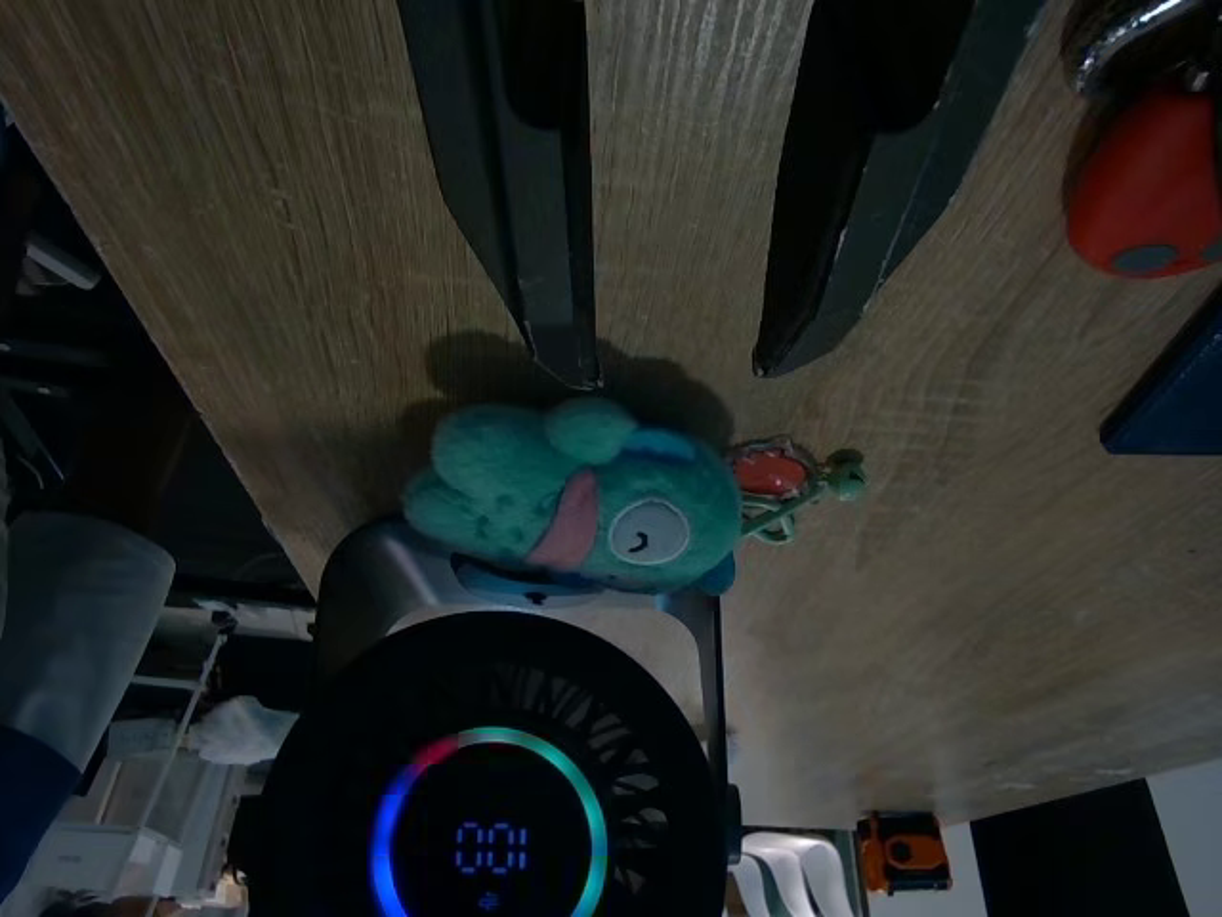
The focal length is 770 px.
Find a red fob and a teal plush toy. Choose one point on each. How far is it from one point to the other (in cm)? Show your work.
Red fob: pixel (1142, 218), depth: about 15.5 cm
Teal plush toy: pixel (592, 495), depth: about 21.5 cm
Offset across the image: about 12.9 cm
Depth offset = 21.5 - 15.5 = 6.0 cm
Distance = sqrt(offset across the image^2 + depth offset^2) = sqrt(12.9^2 + 6.0^2) = 14.2 cm
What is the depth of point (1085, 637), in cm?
39.9
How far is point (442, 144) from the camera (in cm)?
7.1
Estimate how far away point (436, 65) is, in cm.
7.0
